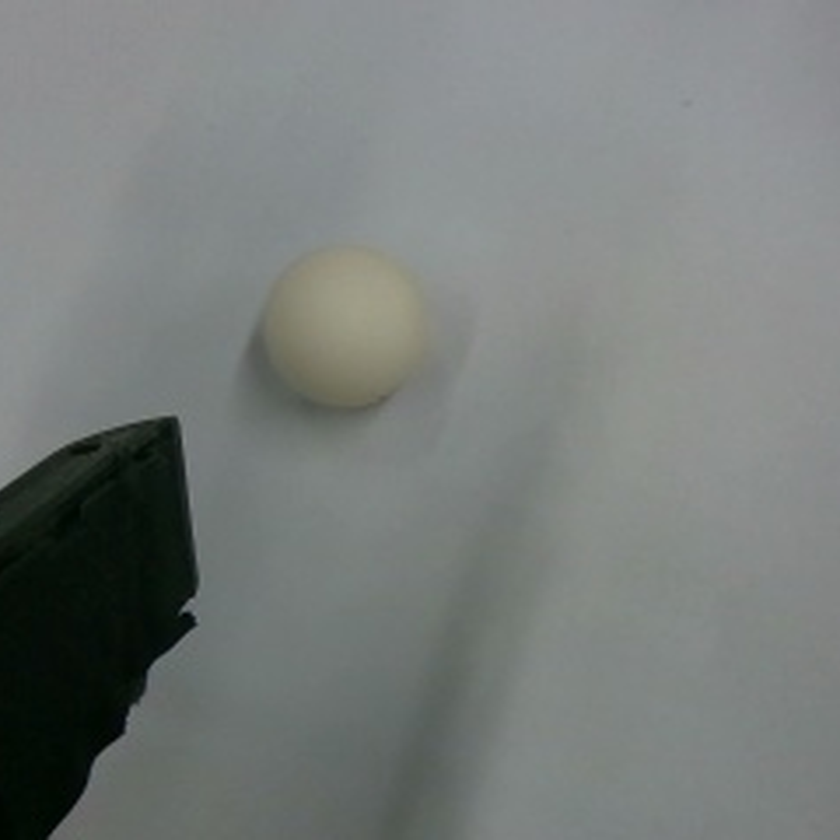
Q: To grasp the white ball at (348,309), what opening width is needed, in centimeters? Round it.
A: Around 4 cm across.
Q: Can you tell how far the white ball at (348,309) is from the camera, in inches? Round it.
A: Looks like 7 in.
